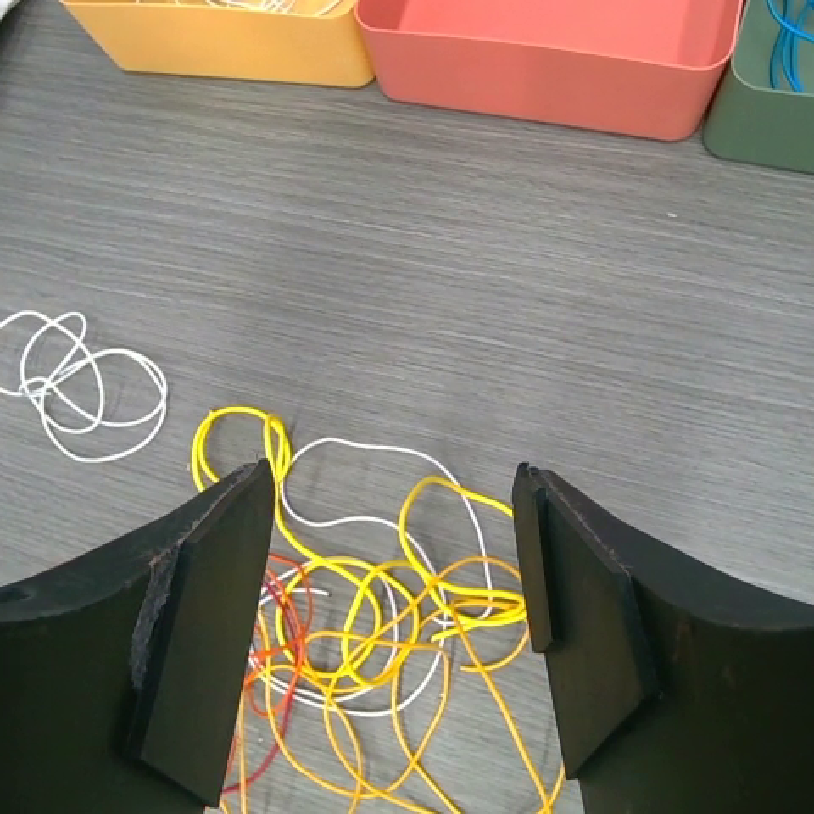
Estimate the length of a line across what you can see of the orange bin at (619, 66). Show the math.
Actual size: about 17.3 cm
Opposite edges: (375, 70), (723, 70)
Size in the image = 723 - 375 = 348 px
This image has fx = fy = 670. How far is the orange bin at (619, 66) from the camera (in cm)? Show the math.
Depth = focal length * actual size / size in the image = 670 * 17.3 / 348 = 33.3 cm
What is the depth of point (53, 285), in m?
0.398
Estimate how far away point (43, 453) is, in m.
0.376
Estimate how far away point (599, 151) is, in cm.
35.7
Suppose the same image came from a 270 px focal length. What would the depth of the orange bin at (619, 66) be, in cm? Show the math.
Depth = focal length * actual size / size in the image = 270 * 17.3 / 348 = 13.4 cm
